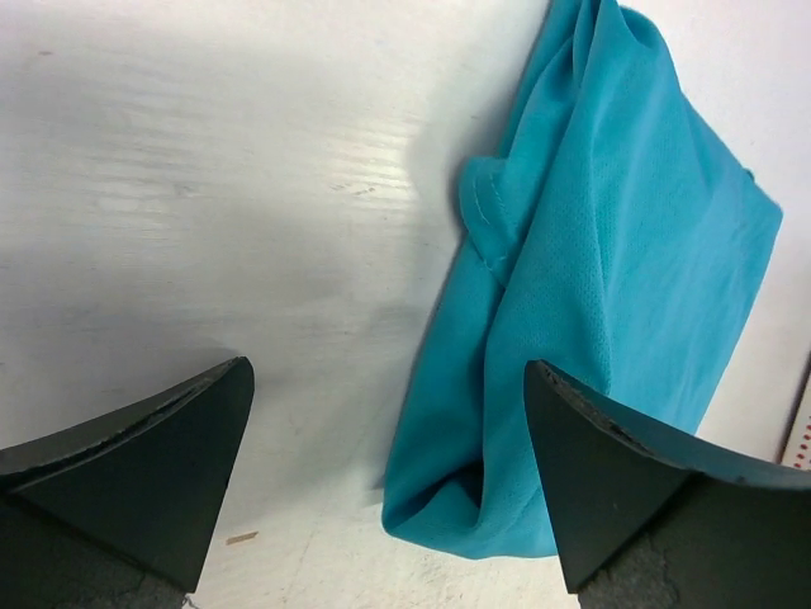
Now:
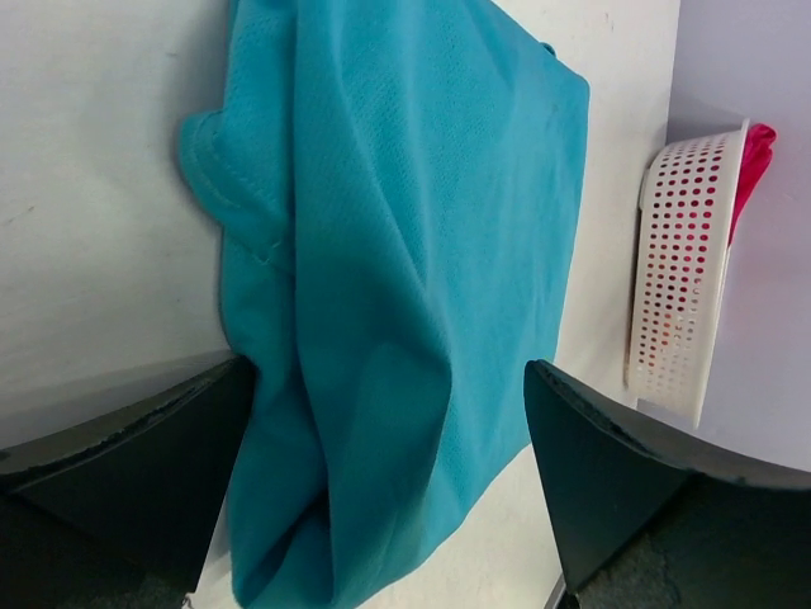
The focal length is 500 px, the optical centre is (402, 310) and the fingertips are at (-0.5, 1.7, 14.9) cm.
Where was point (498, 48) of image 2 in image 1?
[707, 162]
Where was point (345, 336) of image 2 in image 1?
[532, 339]
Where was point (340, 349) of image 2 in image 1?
[524, 348]
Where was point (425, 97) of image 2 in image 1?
[640, 183]
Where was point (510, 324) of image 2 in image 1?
[654, 395]
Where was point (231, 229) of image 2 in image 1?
[475, 238]
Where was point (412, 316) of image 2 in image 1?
[591, 336]
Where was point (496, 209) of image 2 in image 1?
[669, 291]
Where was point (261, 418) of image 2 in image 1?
[435, 392]
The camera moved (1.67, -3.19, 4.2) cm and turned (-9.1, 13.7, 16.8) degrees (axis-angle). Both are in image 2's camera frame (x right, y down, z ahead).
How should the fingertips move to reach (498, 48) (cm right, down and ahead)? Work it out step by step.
In image 1: (707, 162)
Lens distortion: small
With the camera's turn undone = (707, 162) rotated by (9.1, -13.7, -16.8) degrees = (515, 26)
Parallax in y = 26 − 48 = -22 px
Pixels from centre = 26 − 310 = -284 px
Depth = (focal length × move down − pixels from centre × move ahead) ÷ parallax = (500 × (-3.19) − (-284) × 4.2) ÷ (-22) = (-1595 − (-1192.8)) ÷ (-22) = -402.2 ÷ (-22) = 18.3 cm
Right of the camera = (x − centre x) × depth ÷ focal length = (498 − 402) × 18.3 ÷ 500 = 3.5 cm
Down from the camera = (y − centre y) × depth ÷ focal length = (48 − 310) × 18.3 ÷ 500 = -9.6 cm
Offset = (right, down, depth) − fingertips = (3.5, -9.6, 18.3) − (-0.5, 1.7, 14.9) = (4.0, -11.3, 3.4) cm
Between the fingers? no
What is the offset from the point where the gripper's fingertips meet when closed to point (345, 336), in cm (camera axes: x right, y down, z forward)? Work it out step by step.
In image 1: (532, 339)
Lens distortion: small
With the camera's turn undone = (532, 339) rotated by (9.1, -13.7, -16.8) degrees = (403, 240)
Parallax in y = 240 − 336 = -96 px
Pixels from centre = 240 − 310 = -70 px
Depth = (focal length × move down − pixels from centre × move ahead) ÷ parallax = (500 × (-3.19) − (-70) × 4.2) ÷ (-96) = (-1595 − (-294)) ÷ (-96) = -1301 ÷ (-96) = 13.6 cm
Right of the camera = (x − centre x) × depth ÷ focal length = (345 − 402) × 13.6 ÷ 500 = -1.6 cm
Down from the camera = (y − centre y) × depth ÷ focal length = (336 − 310) × 13.6 ÷ 500 = 0.7 cm
Offset = (right, down, depth) − fingertips = (-1.6, 0.7, 13.6) − (-0.5, 1.7, 14.9) = (-1.1, -1.0, -1.3) cm
Between the fingers? maybe
